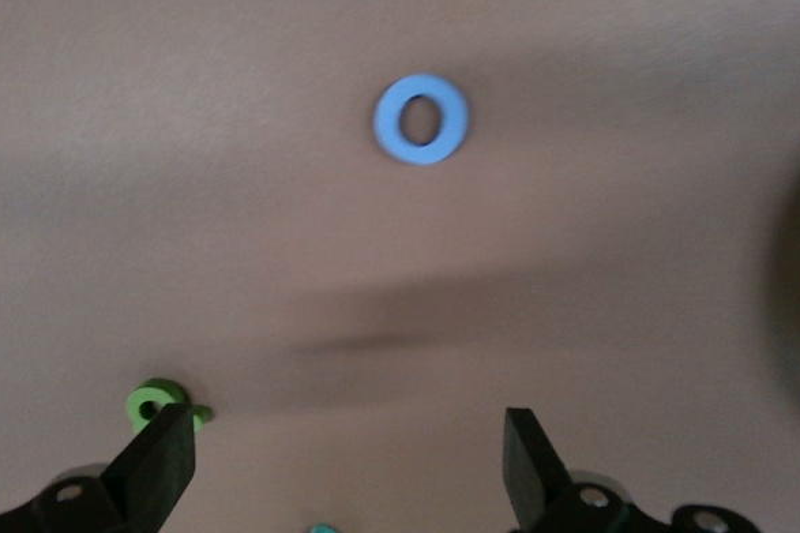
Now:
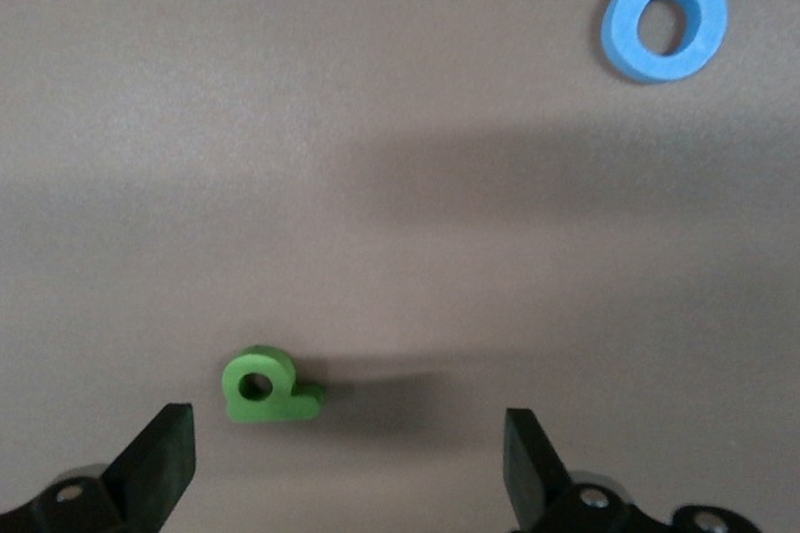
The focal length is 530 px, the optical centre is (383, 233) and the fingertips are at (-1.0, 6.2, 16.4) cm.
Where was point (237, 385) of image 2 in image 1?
[138, 408]
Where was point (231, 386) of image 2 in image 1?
[133, 409]
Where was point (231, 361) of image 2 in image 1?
[132, 393]
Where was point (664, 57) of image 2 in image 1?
[420, 148]
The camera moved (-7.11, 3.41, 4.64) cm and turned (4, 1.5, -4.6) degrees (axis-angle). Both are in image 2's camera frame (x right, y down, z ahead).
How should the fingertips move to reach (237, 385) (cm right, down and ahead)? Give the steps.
In image 1: (138, 408)
Lens distortion: small
Corrected for the turn = (138, 408) rotated by (-4, -1.5, 4.6) degrees = (99, 431)
Shift in x = 99 − 237 = -138 px
Pixels from centre = 99 − 383 = -284 px
Depth = (focal length × move right − pixels from centre × move ahead) ÷ shift = (530 × (-7.11) − (-284) × 4.64) ÷ (-138) = (-3768.3 − (-1317.76)) ÷ (-138) = -2450.54 ÷ (-138) = 17.8 cm
Right of the camera = (x − centre x) × depth ÷ focal length = (237 − 383) × 17.8 ÷ 530 = -4.9 cm
Down from the camera = (y − centre y) × depth ÷ focal length = (385 − 233) × 17.8 ÷ 530 = 5.1 cm
Offset = (right, down, depth) − fingertips = (-4.9, 5.1, 17.8) − (-1.0, 6.2, 16.4) = (-3.9, -1.1, 1.4) cm
Between the fingers? maybe
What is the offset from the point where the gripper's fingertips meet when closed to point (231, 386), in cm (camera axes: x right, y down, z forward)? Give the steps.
In image 1: (133, 409)
Lens distortion: small
Corrected for the turn = (133, 409) rotated by (-4, -1.5, 4.6) degrees = (94, 432)
Shift in x = 94 − 231 = -137 px
Pixels from centre = 94 − 383 = -289 px
Depth = (focal length × move right − pixels from centre × move ahead) ÷ shift = (530 × (-7.11) − (-289) × 4.64) ÷ (-137) = (-3768.3 − (-1340.96)) ÷ (-137) = -2427.34 ÷ (-137) = 17.7 cm
Right of the camera = (x − centre x) × depth ÷ focal length = (231 − 383) × 17.7 ÷ 530 = -5.1 cm
Down from the camera = (y − centre y) × depth ÷ focal length = (386 − 233) × 17.7 ÷ 530 = 5.1 cm
Offset = (right, down, depth) − fingertips = (-5.1, 5.1, 17.7) − (-1.0, 6.2, 16.4) = (-4.1, -1.1, 1.3) cm
Between the fingers? maybe
